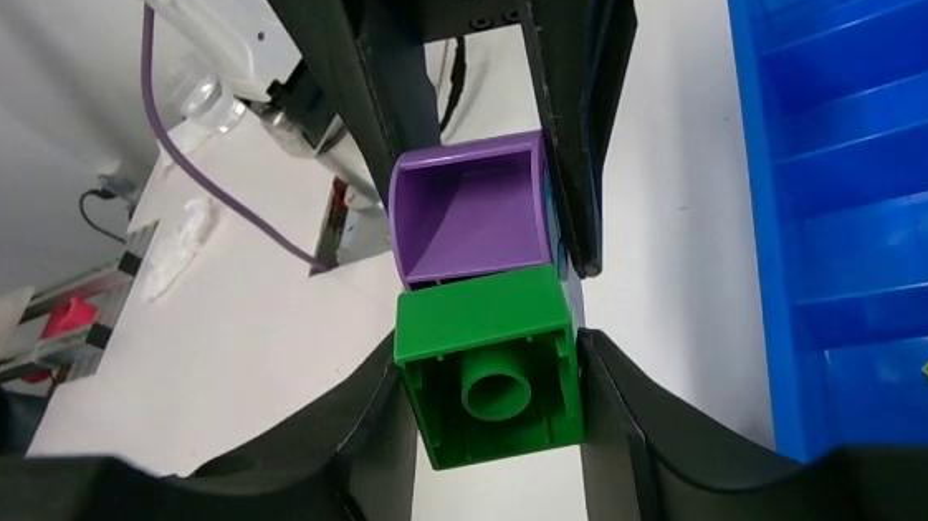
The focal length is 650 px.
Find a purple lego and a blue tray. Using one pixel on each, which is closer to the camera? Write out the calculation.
Purple lego: pixel (467, 204), depth ~ 14.5 cm
Blue tray: pixel (915, 20), depth ~ 35.3 cm
Depths: 14.5 < 35.3
Closer to the camera: purple lego
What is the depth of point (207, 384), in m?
0.656
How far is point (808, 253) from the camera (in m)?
0.367
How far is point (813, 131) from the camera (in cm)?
40.7
